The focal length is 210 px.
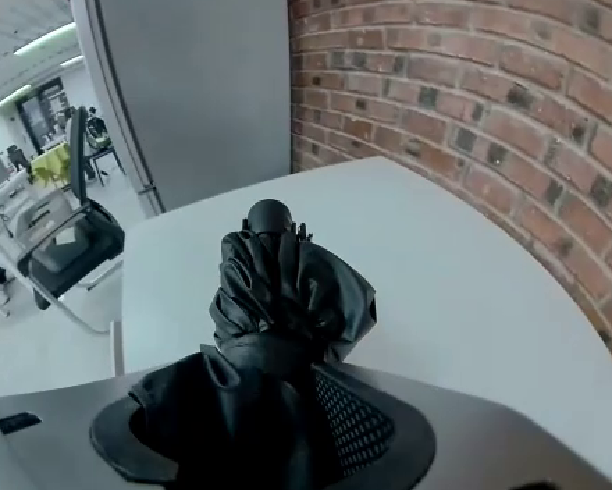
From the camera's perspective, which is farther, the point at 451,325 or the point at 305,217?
the point at 305,217

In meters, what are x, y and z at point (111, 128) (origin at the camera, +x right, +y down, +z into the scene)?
(-0.461, -0.307, 0.350)

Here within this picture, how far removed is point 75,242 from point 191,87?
0.763 meters

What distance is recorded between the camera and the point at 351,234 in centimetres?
30.2

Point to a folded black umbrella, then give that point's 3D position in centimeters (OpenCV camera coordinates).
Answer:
[288,290], at (-0.9, 2.3, 10.7)

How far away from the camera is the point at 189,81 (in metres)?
0.416

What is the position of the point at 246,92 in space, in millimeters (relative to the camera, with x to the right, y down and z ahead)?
(-153, -452, 532)

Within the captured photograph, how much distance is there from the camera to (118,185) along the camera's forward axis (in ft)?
6.141

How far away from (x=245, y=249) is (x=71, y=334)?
148.5cm

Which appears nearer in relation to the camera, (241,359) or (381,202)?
(241,359)

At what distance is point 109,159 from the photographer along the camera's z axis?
2169 mm

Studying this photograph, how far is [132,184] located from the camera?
1.494 feet

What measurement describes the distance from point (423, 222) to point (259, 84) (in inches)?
22.73

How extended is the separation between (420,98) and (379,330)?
0.473 m

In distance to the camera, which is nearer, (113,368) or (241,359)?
(241,359)

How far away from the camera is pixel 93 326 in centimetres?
74.9

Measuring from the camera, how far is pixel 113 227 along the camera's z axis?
2.161 ft

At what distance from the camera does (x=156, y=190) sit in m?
0.522
